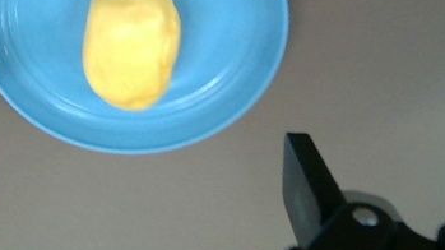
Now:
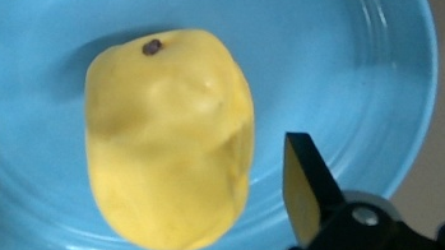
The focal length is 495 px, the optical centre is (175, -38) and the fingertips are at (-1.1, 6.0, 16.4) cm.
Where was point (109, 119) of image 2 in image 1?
[101, 23]
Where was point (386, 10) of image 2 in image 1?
out of view
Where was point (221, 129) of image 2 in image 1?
[160, 38]
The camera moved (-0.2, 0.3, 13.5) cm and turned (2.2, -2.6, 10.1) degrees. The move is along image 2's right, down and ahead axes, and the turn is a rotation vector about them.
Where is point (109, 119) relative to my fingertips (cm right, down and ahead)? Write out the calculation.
Match in image 1: (101, 23)
Lens distortion: small
Without the rotation = (101, 23) rotated by (-2.2, 2.6, -10.1) degrees = (137, 52)
Disparity in y = 52 - 119 = -67 px
Pixels from centre = 52 - (-38) = 90 px
Depth = (focal length * move down - pixels from centre * move ahead) / disparity = (495 * 0.3 - 90 * 13.5) / (-67) = (148.5 - 1215) / (-67) = -1066.5 / (-67) = 15.9 cm
Right of the camera = (x - centre x) * depth / focal length = (109 - 175) * 15.9 / 495 = -2.1 cm
Down from the camera = (y - centre y) * depth / focal length = (119 - (-38)) * 15.9 / 495 = 5.0 cm
From the fingertips = (right, down, depth) - fingertips = (-2.1, 5.0, 15.9) - (-1.1, 6.0, 16.4) = (-1.0, -1.0, -0.5) cm
Between the fingers? yes
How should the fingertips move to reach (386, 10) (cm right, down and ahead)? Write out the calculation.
Match in image 1: out of view, so can't triangulate
Estimated depth: about 17.9 cm
Right of the camera = (x - centre x) * depth / focal length = (386 - 175) * 17.9 / 495 = 7.6 cm
Down from the camera = (y - centre y) * depth / focal length = (10 - (-38)) * 17.9 / 495 = 1.7 cm
From the fingertips = (right, down, depth) - fingertips = (7.6, 1.7, 17.9) - (-1.1, 6.0, 16.4) = (8.7, -4.3, 1.5) cm
Between the fingers? no
